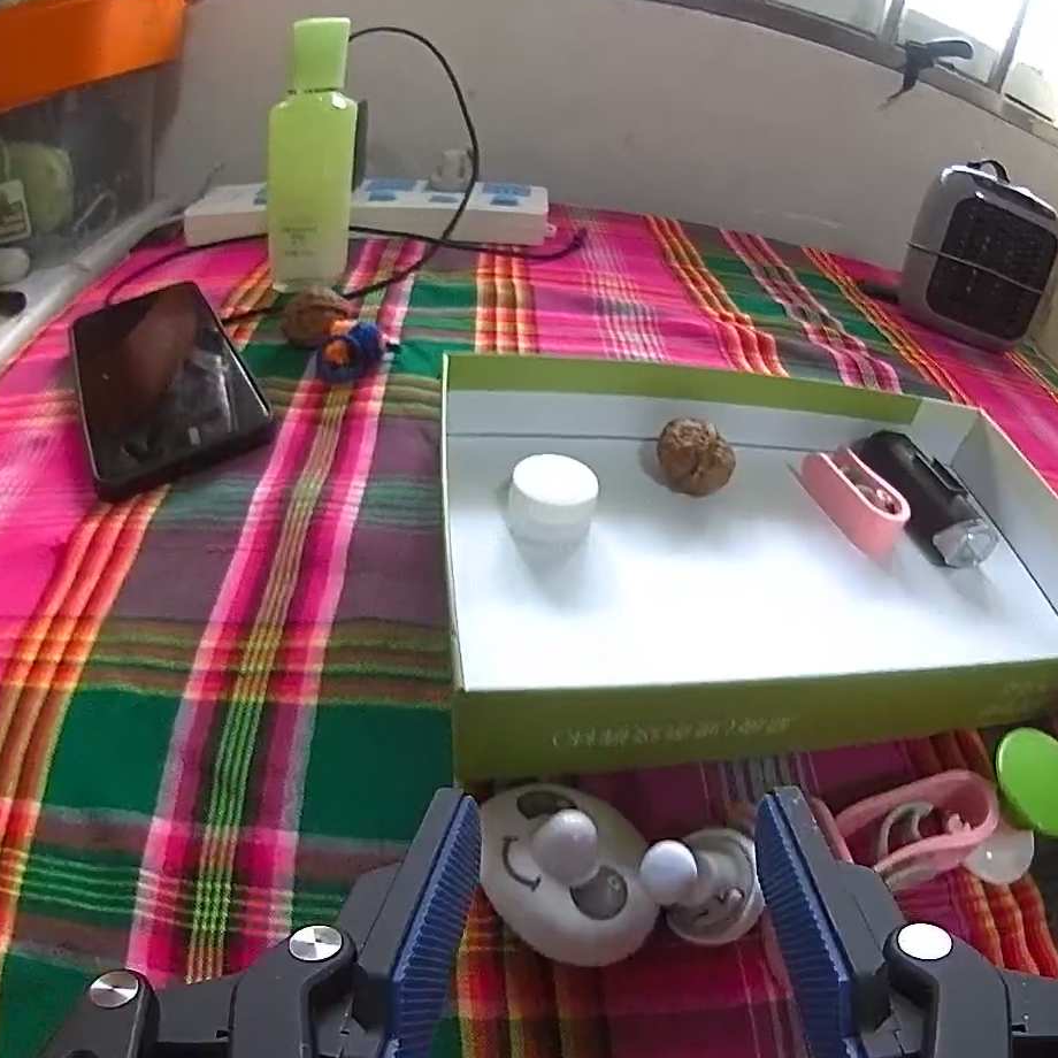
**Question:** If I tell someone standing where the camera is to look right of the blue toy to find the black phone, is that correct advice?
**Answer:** no

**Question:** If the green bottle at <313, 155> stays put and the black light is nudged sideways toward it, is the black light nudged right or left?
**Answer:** left

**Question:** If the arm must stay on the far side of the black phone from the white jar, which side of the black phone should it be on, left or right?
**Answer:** left

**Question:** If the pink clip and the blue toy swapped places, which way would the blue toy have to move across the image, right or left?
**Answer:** right

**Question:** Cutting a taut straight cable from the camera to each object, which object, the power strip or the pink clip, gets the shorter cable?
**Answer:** the pink clip

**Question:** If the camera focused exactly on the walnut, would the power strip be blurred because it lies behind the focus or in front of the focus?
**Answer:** behind the focus

